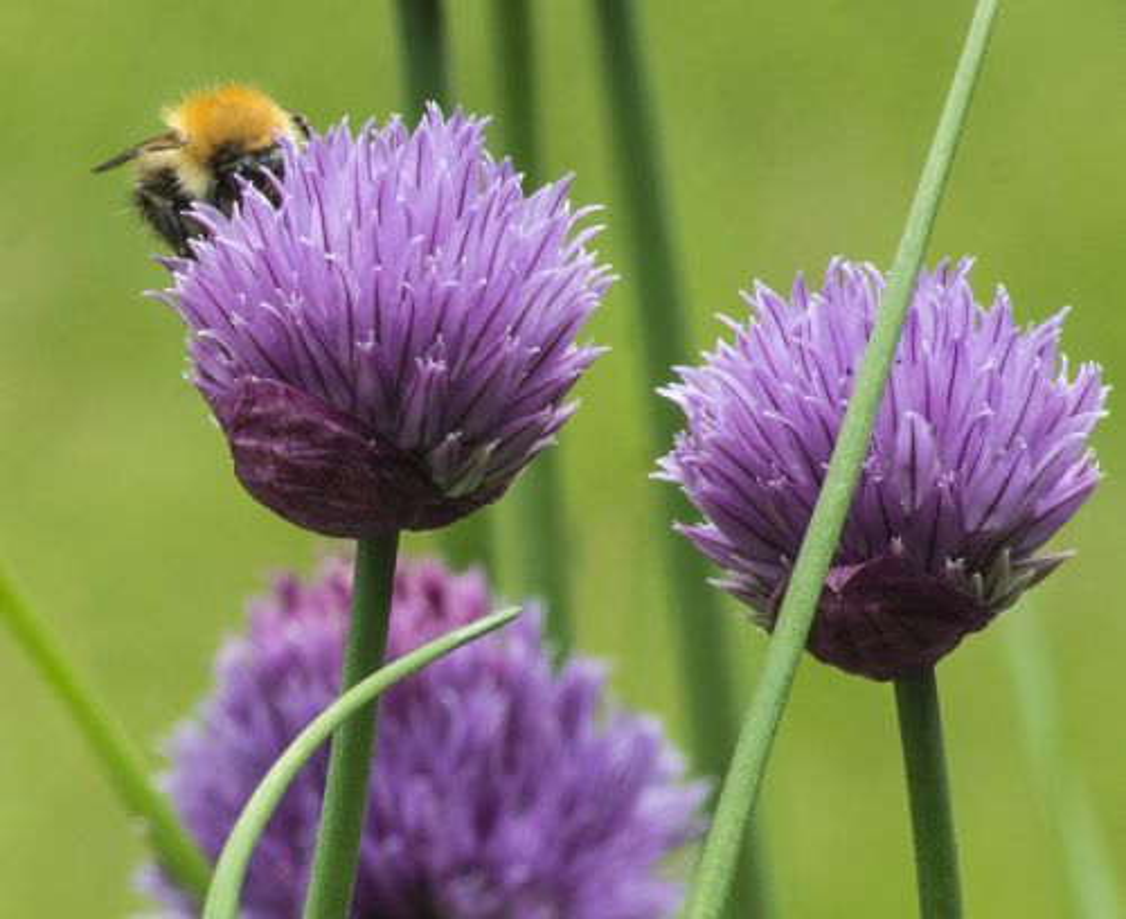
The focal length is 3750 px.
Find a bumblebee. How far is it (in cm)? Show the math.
Location: (208, 158)
Edges: (136, 208), (280, 106)
Span in the image = sqrt((280 - 136)**2 + (208 - 106)**2) = 176 px
Real span ~ 1.2 cm
Depth = focal length * real span / span in the image = 3750 * 1.2 / 176 = 25.6 cm
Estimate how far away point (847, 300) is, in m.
0.183
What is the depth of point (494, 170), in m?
0.185
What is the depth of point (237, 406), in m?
0.181
